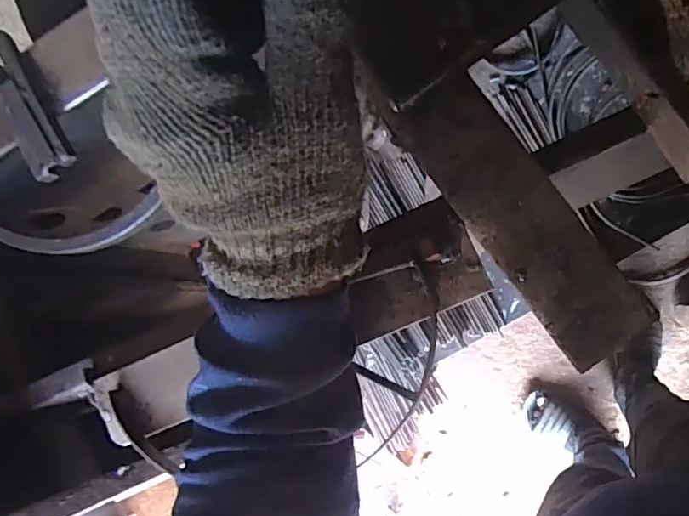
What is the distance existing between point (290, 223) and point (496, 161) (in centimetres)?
12.4

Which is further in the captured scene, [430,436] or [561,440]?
[430,436]

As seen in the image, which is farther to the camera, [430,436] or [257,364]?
[430,436]

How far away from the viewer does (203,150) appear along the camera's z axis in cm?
20.3

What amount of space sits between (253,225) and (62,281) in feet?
1.923

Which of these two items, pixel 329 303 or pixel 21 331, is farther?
pixel 21 331

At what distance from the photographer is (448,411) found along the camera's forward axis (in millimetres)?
1265

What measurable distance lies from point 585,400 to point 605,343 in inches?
40.67

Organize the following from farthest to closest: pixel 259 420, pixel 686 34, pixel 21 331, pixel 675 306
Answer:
pixel 675 306, pixel 21 331, pixel 259 420, pixel 686 34

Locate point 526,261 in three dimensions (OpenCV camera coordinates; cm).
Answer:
(9.7, 0.2, 27.6)

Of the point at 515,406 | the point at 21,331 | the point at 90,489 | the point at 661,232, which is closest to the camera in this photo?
the point at 90,489

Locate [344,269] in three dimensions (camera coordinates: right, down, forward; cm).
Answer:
(0.2, 0.6, 24.2)

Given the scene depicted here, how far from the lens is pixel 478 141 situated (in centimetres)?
28.9

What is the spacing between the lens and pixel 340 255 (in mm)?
239

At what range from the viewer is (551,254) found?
0.889 ft

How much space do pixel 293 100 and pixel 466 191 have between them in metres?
0.118

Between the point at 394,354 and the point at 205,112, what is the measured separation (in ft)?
2.250

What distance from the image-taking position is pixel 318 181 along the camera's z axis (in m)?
0.219

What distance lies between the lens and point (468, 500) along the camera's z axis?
1.218 metres

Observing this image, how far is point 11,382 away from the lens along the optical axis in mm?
499

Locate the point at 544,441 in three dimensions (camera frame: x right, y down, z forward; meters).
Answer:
(0.457, 0.420, 1.138)

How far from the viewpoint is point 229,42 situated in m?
0.199

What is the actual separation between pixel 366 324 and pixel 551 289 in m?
0.124
